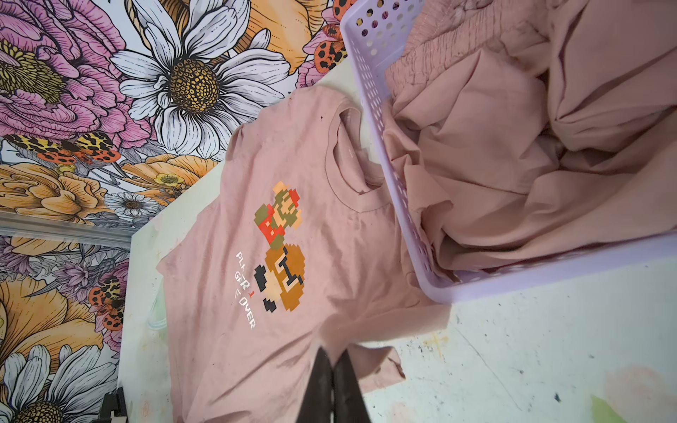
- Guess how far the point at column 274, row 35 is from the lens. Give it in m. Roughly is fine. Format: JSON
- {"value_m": 0.37}
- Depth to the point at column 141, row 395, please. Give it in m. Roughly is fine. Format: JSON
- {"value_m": 0.56}
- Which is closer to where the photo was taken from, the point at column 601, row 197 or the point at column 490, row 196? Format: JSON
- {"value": "point at column 601, row 197"}
